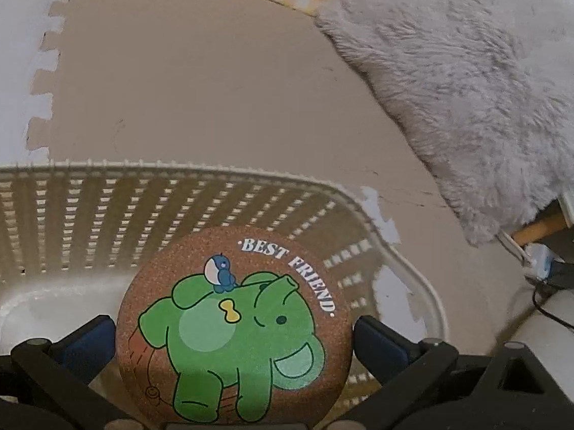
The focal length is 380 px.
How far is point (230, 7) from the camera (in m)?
0.36
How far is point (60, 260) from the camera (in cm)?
16.7
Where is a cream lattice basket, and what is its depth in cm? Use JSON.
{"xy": [9, 256], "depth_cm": 14.9}
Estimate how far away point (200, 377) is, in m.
0.13
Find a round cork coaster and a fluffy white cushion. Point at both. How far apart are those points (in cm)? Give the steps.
Round cork coaster: pixel (234, 325), depth ~ 13.3 cm
Fluffy white cushion: pixel (492, 46), depth ~ 28.8 cm
Offset across the image ~ 35.1 cm
Depth offset = 28.8 - 13.3 = 15.5 cm
Total distance = sqrt(offset across the image**2 + depth offset**2) = sqrt(35.1**2 + 15.5**2) = 38.4 cm
